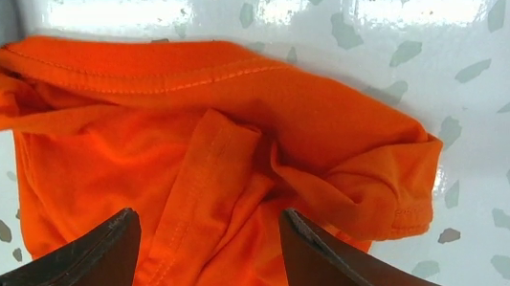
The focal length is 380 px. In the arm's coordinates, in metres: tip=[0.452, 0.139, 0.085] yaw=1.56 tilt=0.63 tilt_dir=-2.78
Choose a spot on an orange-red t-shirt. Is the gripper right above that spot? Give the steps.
Orange-red t-shirt: at (209, 137)
Spot straight below the gripper: (233, 177)
Offset right in the picture ≈ -0.013 m
Offset up in the picture ≈ 0.020 m
Picture right, in the arm's axes = (cos(yaw), sin(yaw)) = (cos(1.56), sin(1.56)) = (0.011, 1.000)
Picture up, in the arm's axes = (-sin(yaw), cos(yaw)) = (-1.000, 0.011)
Move = offset right × picture right + offset up × picture up = -0.013 × (0.011, 1.000) + 0.020 × (-1.000, 0.011) = (-0.020, -0.013) m
Goal = tip + move = (0.452, 0.139) + (-0.020, -0.013) = (0.432, 0.126) m
Distance to move = √((-0.020)² + (-0.013)²) = 0.024 m
Lined up (within 0.02 m)? 0.024 ≥ 0.02, so no
